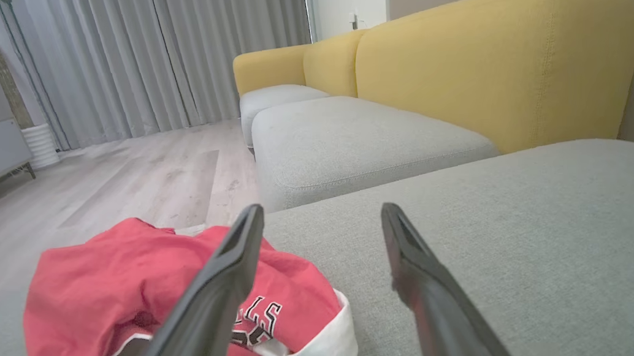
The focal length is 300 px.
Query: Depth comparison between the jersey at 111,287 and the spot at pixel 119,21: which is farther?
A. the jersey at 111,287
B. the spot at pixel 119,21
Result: B.
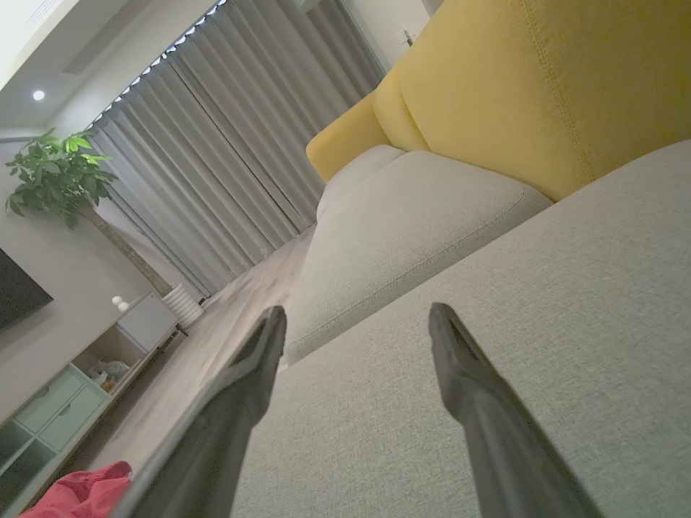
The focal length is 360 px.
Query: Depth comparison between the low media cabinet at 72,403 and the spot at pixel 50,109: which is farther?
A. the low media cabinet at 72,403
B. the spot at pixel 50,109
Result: B.
